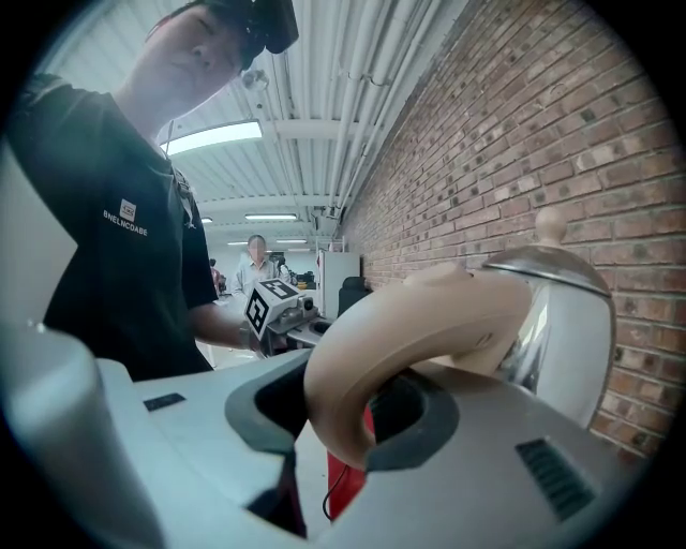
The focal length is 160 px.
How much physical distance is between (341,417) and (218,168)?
320.1cm

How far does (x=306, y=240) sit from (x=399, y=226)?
284.5cm

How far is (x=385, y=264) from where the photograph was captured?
1485 mm

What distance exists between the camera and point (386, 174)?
1.375 meters

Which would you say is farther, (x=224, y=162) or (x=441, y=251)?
(x=224, y=162)

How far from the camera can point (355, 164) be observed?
5.667 feet

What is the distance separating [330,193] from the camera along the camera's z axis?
242.1 cm

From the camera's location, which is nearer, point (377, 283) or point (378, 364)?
point (378, 364)

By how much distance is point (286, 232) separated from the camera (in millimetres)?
3622

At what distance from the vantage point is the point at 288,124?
1.295 m

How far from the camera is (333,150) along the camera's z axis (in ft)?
6.206

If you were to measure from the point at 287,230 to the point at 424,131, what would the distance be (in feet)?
11.060

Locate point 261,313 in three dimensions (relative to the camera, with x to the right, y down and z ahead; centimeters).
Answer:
(-12.5, 6.7, 23.1)

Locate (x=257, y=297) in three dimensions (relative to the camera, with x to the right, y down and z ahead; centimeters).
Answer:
(-13.4, 4.3, 23.9)

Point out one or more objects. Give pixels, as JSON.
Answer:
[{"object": "handle", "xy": [430, 310]}]

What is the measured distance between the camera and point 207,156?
64.28 inches

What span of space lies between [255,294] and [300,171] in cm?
271.6

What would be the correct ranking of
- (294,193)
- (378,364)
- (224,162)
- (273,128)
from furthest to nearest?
(294,193) > (224,162) > (273,128) > (378,364)
